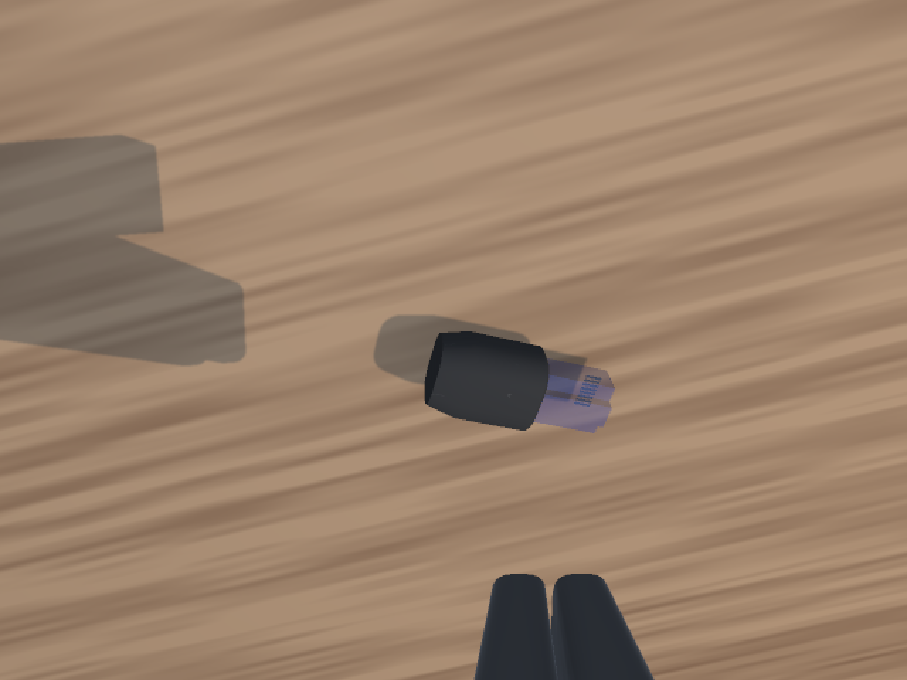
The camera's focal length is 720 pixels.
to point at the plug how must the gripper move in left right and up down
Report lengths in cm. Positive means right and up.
-0.2, 1.2
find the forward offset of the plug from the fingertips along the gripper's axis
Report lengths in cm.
4.8
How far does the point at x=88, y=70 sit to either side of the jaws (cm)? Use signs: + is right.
-7.4
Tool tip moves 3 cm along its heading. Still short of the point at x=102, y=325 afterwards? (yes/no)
Yes.
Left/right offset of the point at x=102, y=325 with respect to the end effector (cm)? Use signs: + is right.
-8.3
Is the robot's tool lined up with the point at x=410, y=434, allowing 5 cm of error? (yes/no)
Yes.
